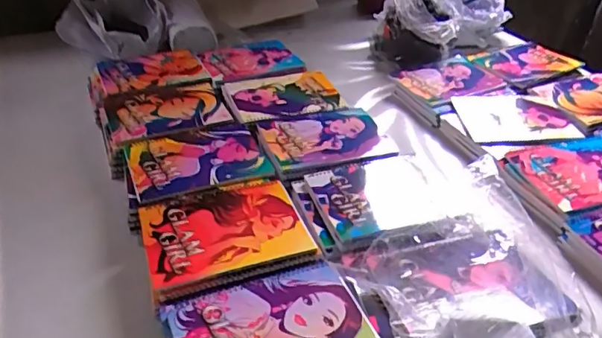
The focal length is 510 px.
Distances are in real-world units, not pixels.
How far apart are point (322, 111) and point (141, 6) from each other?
53.1 cm

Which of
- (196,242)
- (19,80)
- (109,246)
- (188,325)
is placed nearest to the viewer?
(188,325)

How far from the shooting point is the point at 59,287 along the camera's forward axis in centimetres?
67.4

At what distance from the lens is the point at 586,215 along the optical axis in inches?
28.63

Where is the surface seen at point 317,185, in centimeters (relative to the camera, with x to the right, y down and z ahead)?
(2.4, 2.5, 75.6)

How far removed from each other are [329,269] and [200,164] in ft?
0.891

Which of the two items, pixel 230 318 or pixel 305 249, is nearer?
pixel 230 318

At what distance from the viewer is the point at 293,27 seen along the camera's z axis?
135.4 cm

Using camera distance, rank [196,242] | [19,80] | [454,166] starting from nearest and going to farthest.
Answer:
[196,242], [454,166], [19,80]

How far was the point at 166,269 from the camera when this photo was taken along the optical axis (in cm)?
60.0

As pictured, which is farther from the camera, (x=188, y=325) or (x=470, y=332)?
(x=188, y=325)

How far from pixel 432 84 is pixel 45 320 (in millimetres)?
796

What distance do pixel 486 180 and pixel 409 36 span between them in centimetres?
64.6

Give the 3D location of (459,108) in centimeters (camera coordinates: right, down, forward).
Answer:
(29.2, -11.2, 94.9)

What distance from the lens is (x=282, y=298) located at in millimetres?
576

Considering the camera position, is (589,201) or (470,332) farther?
(589,201)

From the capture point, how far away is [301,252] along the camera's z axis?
2.078 ft

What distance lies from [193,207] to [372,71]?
584mm

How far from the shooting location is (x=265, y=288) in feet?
1.922

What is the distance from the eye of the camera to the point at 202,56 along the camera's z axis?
1056 mm

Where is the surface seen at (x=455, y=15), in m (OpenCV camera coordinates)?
(0.334, -0.332, 1.109)

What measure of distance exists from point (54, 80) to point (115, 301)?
27.56 inches

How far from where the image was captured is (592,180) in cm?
78.9
